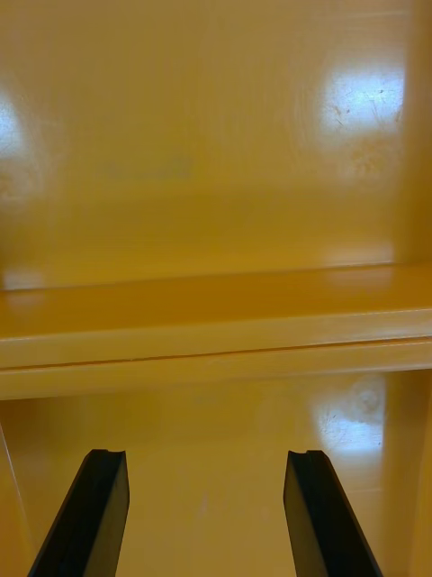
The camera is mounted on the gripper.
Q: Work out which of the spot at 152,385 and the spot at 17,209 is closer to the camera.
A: That's the spot at 152,385.
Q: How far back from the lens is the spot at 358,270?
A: The spot at 358,270 sits about 216 millimeters away.
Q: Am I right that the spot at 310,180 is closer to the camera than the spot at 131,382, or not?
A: No
